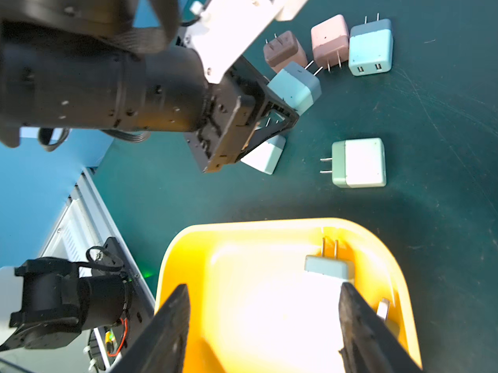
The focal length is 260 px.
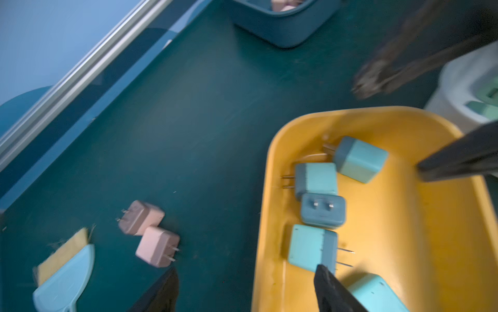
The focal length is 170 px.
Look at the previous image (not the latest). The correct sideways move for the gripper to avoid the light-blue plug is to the left.
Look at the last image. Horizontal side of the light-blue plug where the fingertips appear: left
